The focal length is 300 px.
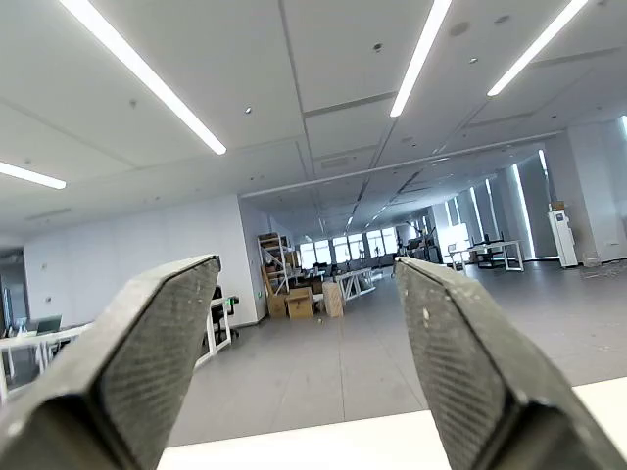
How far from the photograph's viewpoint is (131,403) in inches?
2.19

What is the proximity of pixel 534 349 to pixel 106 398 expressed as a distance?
0.07 m

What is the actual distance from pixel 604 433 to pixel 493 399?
1.4cm

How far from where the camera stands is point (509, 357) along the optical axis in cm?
5.1

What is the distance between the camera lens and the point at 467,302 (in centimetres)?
6.2

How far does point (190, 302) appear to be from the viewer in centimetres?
7.9

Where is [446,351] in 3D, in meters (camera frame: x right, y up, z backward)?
(0.030, -0.022, -0.066)

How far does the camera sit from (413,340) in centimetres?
8.2

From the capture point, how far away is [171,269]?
0.240 feet

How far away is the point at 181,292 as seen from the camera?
0.07m

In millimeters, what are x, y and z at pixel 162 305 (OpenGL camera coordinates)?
(-33, -12, -66)

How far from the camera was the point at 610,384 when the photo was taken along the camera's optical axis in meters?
0.42

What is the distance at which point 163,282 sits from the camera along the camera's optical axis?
0.221ft

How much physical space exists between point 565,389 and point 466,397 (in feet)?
0.06

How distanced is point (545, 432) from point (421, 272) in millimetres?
39

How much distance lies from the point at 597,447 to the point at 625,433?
458mm

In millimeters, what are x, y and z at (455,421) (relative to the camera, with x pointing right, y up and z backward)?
(30, -36, -62)

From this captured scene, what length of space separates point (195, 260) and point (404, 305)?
0.199ft
